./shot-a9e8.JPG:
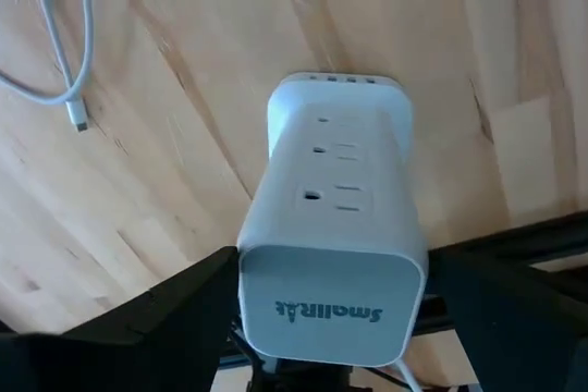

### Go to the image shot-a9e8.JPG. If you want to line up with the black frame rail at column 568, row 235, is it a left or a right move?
right

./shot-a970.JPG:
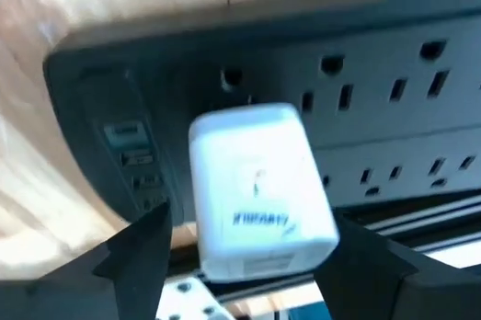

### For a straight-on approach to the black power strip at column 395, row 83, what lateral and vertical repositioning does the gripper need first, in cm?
right: 5 centimeters, up: 5 centimeters

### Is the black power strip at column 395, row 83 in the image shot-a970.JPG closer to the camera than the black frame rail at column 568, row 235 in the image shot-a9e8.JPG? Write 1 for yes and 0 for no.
1

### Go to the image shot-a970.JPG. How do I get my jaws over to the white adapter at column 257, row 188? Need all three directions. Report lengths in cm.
right: 0 centimeters, up: 3 centimeters, back: 3 centimeters

